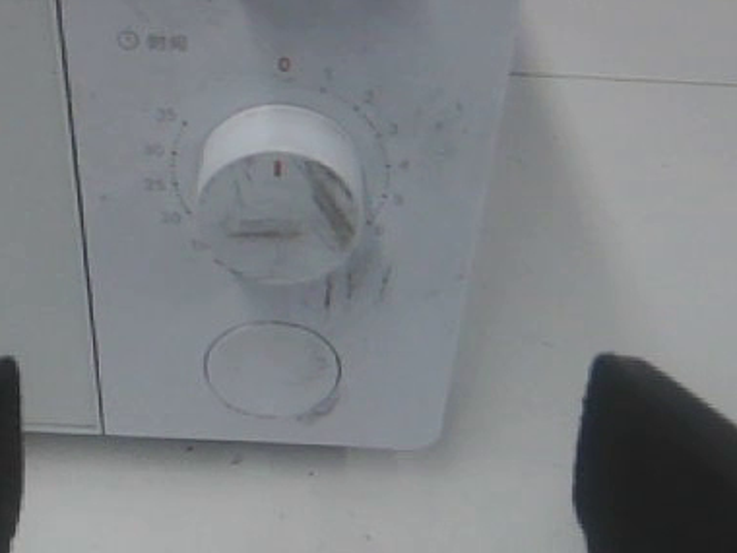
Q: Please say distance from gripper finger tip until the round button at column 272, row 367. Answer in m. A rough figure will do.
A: It measures 0.14 m.
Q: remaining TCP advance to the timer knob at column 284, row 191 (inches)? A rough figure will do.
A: About 3 in along the axis.
